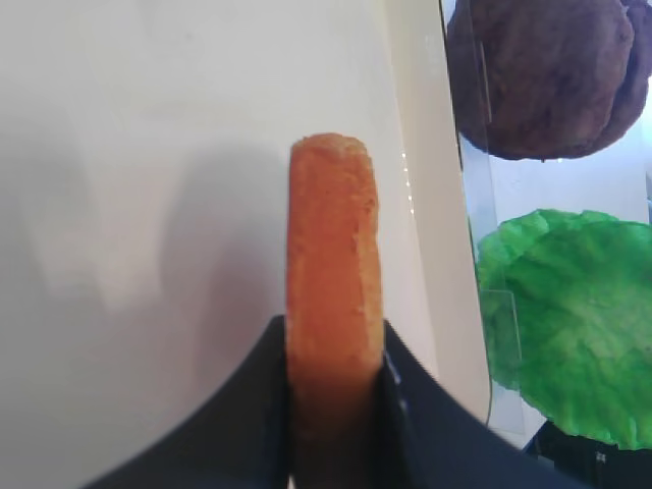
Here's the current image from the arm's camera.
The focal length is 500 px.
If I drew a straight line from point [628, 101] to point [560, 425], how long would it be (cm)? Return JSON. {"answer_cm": 17.3}
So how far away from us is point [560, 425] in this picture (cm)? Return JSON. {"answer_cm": 27.6}
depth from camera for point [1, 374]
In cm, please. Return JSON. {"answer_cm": 12.5}
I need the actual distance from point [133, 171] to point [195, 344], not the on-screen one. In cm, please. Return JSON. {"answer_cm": 5.8}
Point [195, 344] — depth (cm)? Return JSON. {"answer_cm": 16.2}
